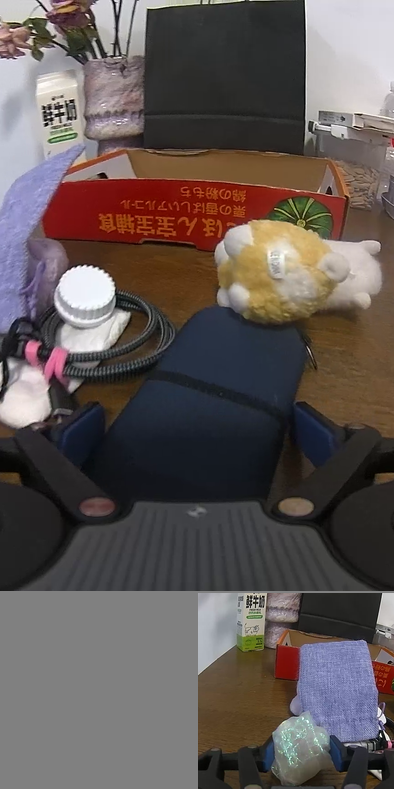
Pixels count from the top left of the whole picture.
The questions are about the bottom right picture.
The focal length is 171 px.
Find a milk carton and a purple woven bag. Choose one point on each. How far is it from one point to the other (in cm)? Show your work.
Milk carton: pixel (251, 616), depth ≈ 43.6 cm
Purple woven bag: pixel (336, 691), depth ≈ 19.7 cm
Offset in the image plane ≈ 29.6 cm
Depth offset = 43.6 − 19.7 = 23.9 cm
Straight-line distance = √(offset in the image plane² + depth offset²) = √(29.6² + 23.9²) = 38.0 cm
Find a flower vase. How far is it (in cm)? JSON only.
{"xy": [283, 613], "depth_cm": 47.0}
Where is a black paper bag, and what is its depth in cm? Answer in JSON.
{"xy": [339, 597], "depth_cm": 46.1}
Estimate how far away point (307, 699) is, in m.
0.206
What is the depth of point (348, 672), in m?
0.200
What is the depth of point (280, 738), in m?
0.135
